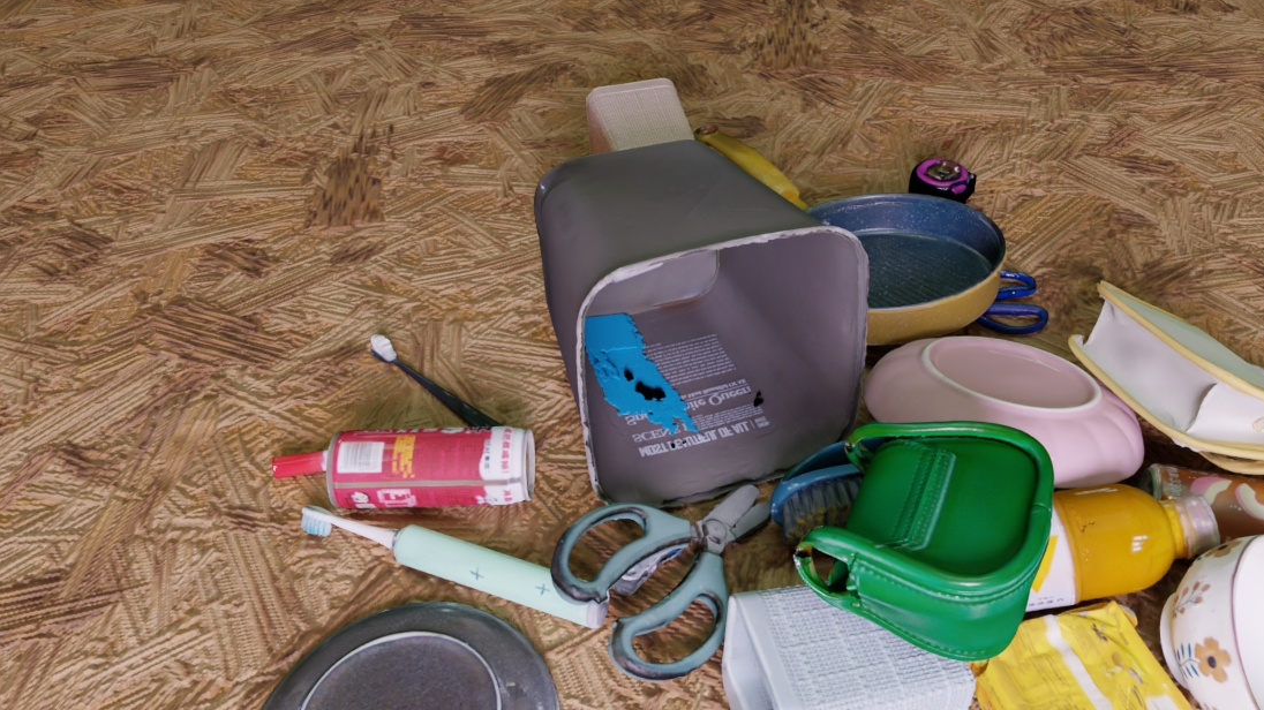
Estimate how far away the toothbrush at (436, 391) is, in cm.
81.2
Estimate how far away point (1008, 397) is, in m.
0.718
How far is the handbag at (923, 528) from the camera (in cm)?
56.7
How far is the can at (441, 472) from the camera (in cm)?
72.4
